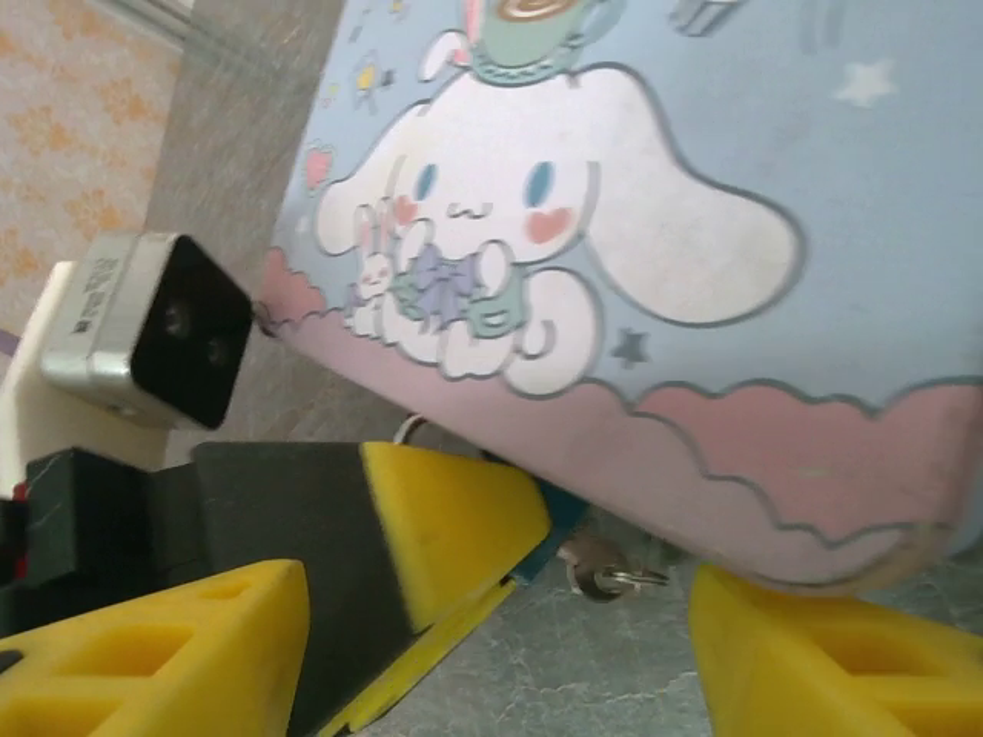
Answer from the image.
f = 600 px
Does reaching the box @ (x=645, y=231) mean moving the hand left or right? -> Right!
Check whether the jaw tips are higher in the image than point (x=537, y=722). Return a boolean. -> True.
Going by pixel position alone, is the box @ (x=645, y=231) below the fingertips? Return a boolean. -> False.
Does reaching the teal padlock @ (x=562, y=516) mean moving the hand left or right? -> Right!
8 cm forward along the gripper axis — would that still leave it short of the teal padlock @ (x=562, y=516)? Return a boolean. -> false
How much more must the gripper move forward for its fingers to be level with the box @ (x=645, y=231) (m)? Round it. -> Close to 0.02 m.
